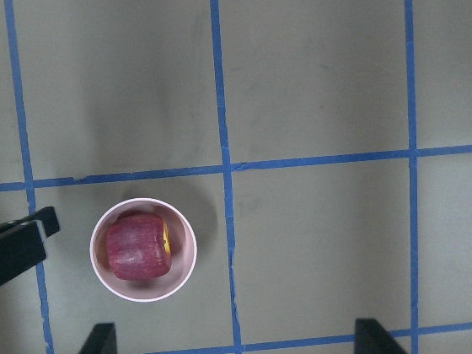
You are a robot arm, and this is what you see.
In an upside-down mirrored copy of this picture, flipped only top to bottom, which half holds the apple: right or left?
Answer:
left
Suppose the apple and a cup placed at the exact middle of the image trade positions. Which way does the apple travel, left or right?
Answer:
right
